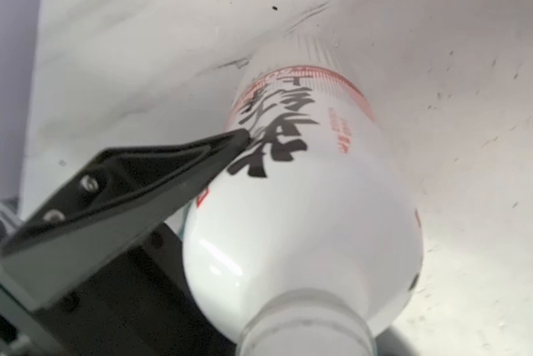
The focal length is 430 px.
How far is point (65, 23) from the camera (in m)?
0.53
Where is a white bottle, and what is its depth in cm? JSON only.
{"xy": [305, 230], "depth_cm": 11.5}
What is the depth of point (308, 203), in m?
0.12
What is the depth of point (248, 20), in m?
0.35
